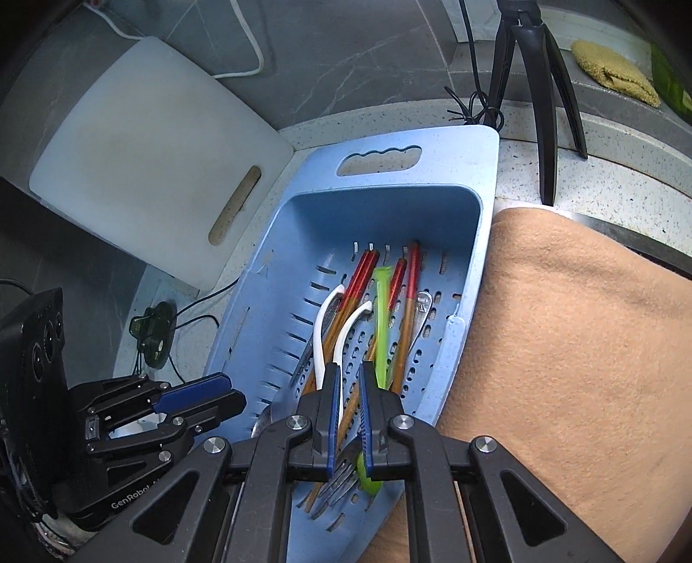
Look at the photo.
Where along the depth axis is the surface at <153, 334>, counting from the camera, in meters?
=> About 0.405 meters.
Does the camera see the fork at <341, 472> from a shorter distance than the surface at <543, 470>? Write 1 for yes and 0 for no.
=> 0
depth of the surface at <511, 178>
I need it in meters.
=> I'd say 0.207 meters.
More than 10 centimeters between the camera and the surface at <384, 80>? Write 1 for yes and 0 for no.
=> 1
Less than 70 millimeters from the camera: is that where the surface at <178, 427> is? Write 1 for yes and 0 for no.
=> 0
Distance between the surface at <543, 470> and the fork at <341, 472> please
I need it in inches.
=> Looks like 5.6 inches.
